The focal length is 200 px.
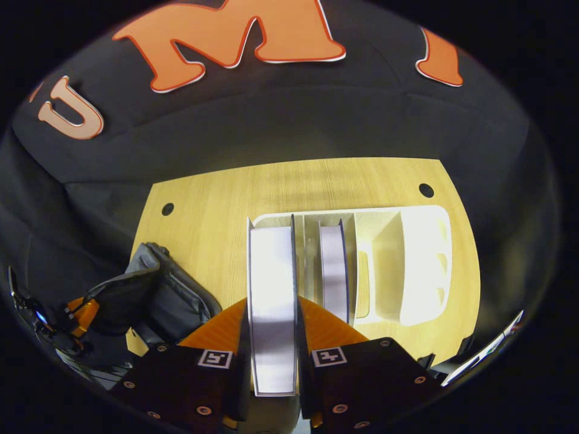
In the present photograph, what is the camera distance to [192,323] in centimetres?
35.8

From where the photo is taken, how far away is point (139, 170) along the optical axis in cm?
52.3

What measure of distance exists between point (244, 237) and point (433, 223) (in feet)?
1.433

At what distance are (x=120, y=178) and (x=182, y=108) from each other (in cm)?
50.4

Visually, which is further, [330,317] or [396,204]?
[396,204]

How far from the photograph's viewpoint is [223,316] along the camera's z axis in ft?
0.354

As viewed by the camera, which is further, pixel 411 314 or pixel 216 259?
pixel 216 259

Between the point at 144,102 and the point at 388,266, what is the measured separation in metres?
0.636

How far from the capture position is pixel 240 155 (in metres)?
0.544

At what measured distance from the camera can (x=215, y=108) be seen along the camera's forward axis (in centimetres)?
33.4

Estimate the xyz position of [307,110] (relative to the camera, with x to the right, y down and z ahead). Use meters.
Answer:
(0.046, -0.265, 0.365)

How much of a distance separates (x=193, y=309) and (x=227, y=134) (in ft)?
1.648

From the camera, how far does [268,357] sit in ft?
0.334

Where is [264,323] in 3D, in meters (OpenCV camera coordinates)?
(-0.015, 0.082, 0.113)

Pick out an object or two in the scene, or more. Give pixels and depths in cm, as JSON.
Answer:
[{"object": "wooden table", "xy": [218, 205], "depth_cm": 56.2}, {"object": "book", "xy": [272, 283], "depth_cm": 12.5}, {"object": "schoolbag", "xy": [169, 301], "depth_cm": 38.8}, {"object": "bookshelf", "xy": [423, 265], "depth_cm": 25.7}]

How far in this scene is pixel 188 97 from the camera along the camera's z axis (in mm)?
285

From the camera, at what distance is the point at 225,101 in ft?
1.046

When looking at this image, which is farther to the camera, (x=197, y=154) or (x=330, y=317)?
(x=197, y=154)
